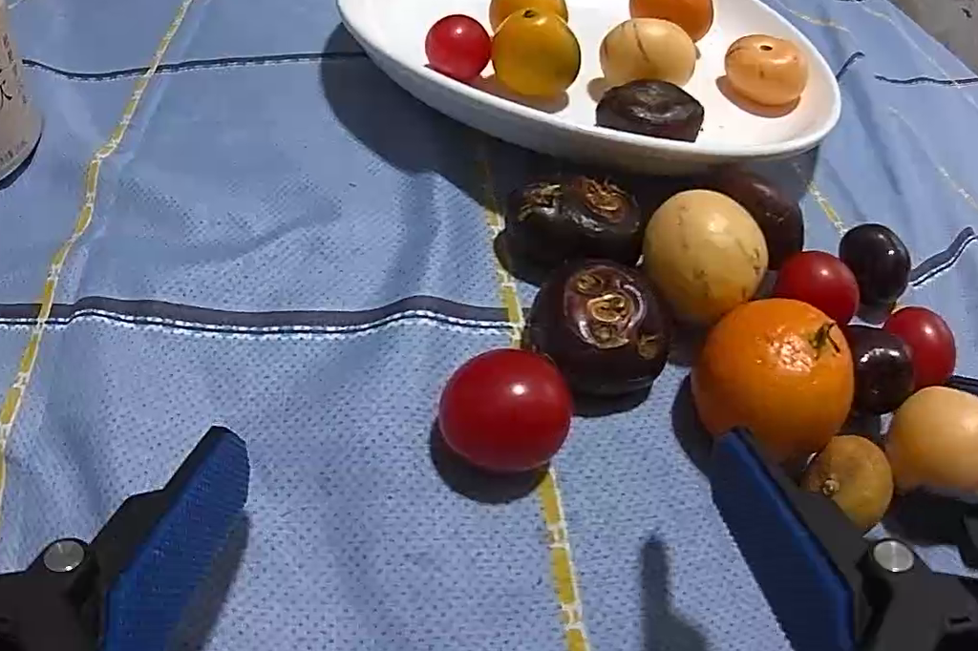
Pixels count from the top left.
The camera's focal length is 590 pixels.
Which direction, as seen by the camera, would carry the pale orange round fruit at pixel <944, 441> toward the lone red tomato at pixel <506, 408> rather than away from it: left or right?
Answer:
left
If the pale orange round fruit at pixel <944, 441> and the lone red tomato at pixel <506, 408> were packed in a box in reverse order from how the photo shows them, which side would the lone red tomato at pixel <506, 408> be on, right or left?
Answer:
right
